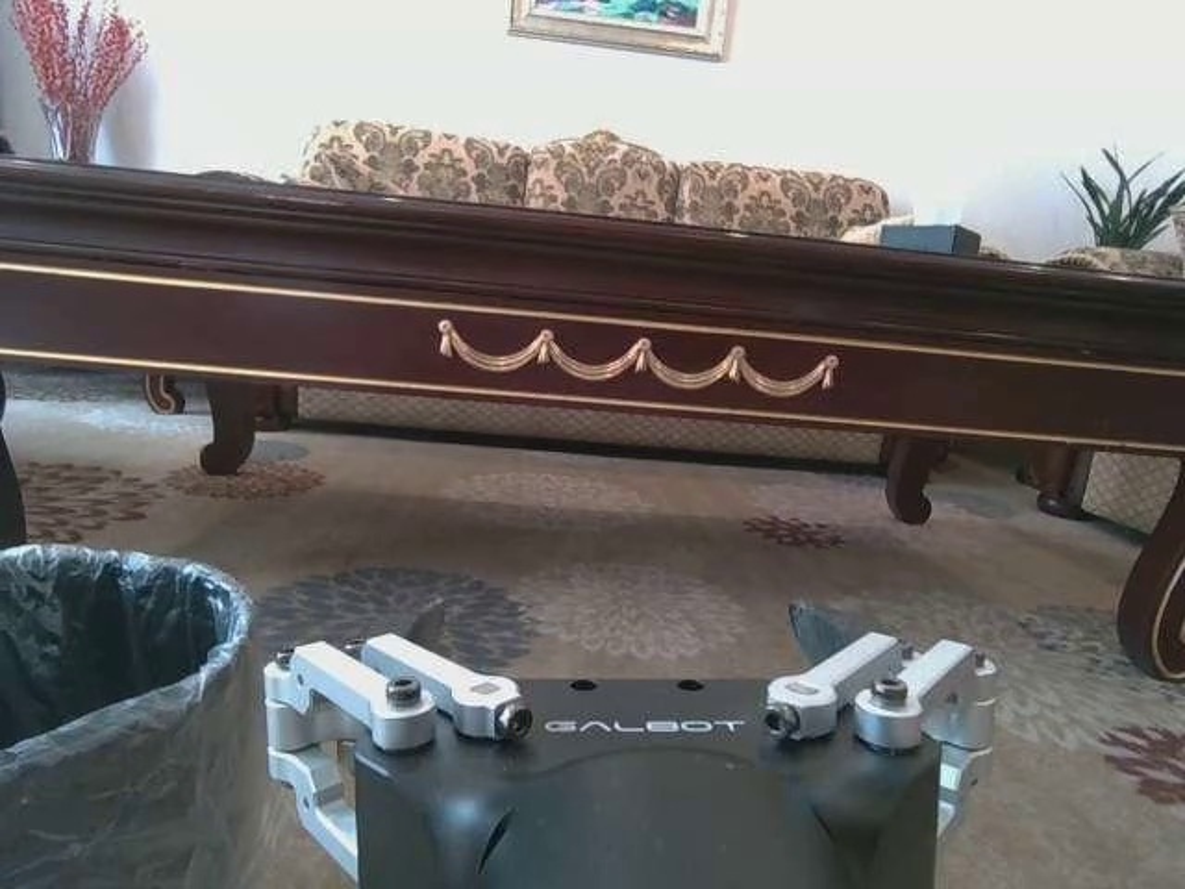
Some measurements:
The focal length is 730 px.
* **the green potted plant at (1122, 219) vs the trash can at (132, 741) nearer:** the trash can
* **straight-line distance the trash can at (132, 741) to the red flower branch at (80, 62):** 3.03m
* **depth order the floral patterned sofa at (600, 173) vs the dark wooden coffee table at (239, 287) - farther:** the floral patterned sofa
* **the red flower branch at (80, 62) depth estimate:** 2.44m
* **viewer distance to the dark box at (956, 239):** 1.12m
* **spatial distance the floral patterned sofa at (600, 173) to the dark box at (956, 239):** 1.58m
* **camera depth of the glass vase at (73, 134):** 2.44m
